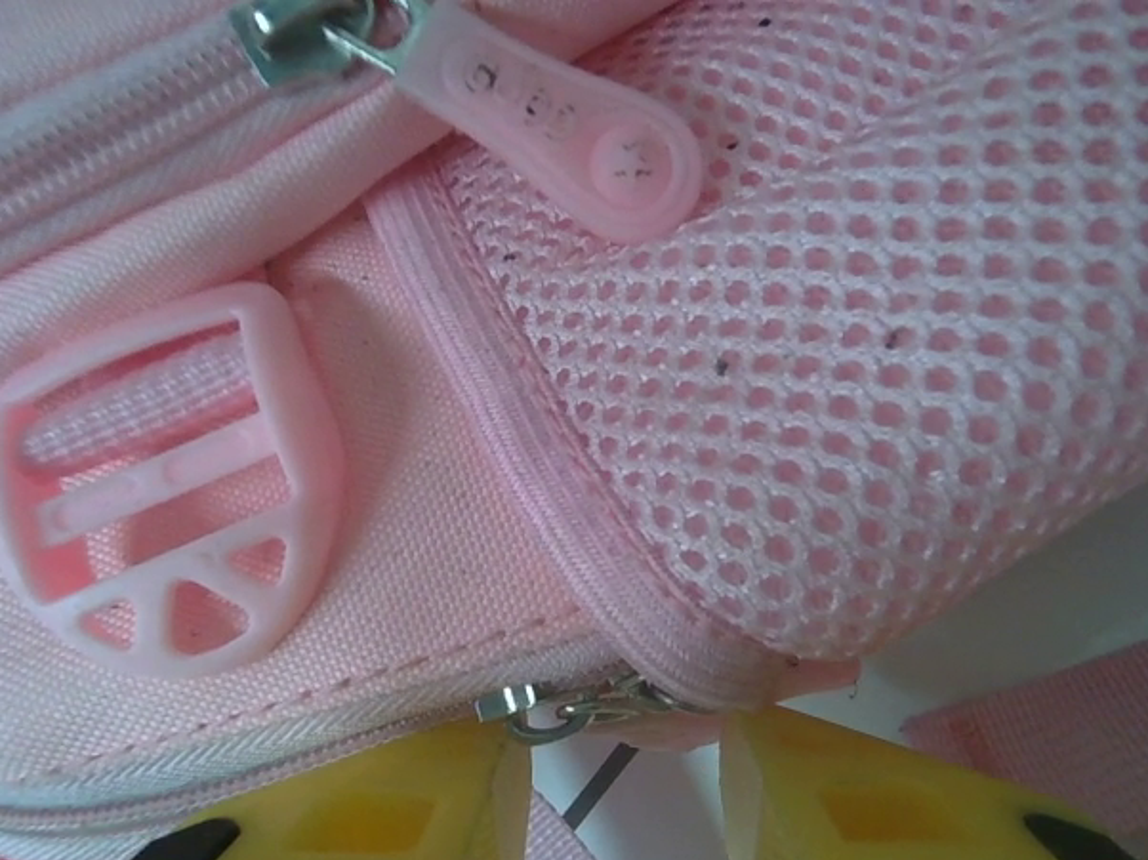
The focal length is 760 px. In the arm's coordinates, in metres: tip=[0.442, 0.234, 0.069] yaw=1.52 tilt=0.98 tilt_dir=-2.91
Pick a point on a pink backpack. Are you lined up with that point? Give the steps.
Pink backpack: pixel (378, 449)
Where the gripper would land if it went straight down: (626, 743)
Gap right in the picture ≈ -0.025 m
Gap up in the picture ≈ 0.036 m
Picture right, in the arm's axes = (cos(yaw), sin(yaw)) = (cos(1.52), sin(1.52)) = (0.051, 0.999)
Picture up, in the arm's axes = (-sin(yaw), cos(yaw)) = (-0.999, 0.051)
Move = gap right * picture right + gap up * picture up = -0.025 * (0.051, 0.999) + 0.036 * (-0.999, 0.051) = (-0.037, -0.023) m
Goal = tip + move = (0.442, 0.234) + (-0.037, -0.023) = (0.405, 0.211) m
Distance to move = sqrt((-0.037)^2 + (-0.023)^2) = 0.044 m
Lined up (within 0.02 m)? 0.044 >= 0.02, so no
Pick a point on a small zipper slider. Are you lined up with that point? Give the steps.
Small zipper slider: pixel (624, 696)
Where the gripper would land if it went straight down: (626, 743)
Gap right in the picture ≈ 0.002 m
Gap up in the picture ≈ 0.005 m
Picture right, in the arm's axes = (cos(yaw), sin(yaw)) = (cos(1.52), sin(1.52)) = (0.051, 0.999)
Picture up, in the arm's axes = (-sin(yaw), cos(yaw)) = (-0.999, 0.051)
Move = gap right * picture right + gap up * picture up = 0.002 * (0.051, 0.999) + 0.005 * (-0.999, 0.051) = (-0.005, 0.002) m
Goal = tip + move = (0.442, 0.234) + (-0.005, 0.002) = (0.437, 0.236) m
Distance to move = sqrt((-0.005)^2 + 0.002^2) = 0.005 m
Lined up (within 0.02 m)? 0.005 < 0.02, so yes
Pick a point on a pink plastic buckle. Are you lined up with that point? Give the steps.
Pink plastic buckle: pixel (61, 563)
Where the gripper would land if it went straight down: (626, 743)
Gap right in the picture ≈ -0.059 m
Gap up in the picture ≈ 0.020 m
Picture right, in the arm's axes = (cos(yaw), sin(yaw)) = (cos(1.52), sin(1.52)) = (0.051, 0.999)
Picture up, in the arm's axes = (-sin(yaw), cos(yaw)) = (-0.999, 0.051)
Move = gap right * picture right + gap up * picture up = -0.059 * (0.051, 0.999) + 0.020 * (-0.999, 0.051) = (-0.023, -0.058) m
Goal = tip + move = (0.442, 0.234) + (-0.023, -0.058) = (0.419, 0.176) m
Distance to move = sqrt((-0.023)^2 + (-0.058)^2) = 0.062 m
Lined up (within 0.02 m)? 0.062 >= 0.02, so no
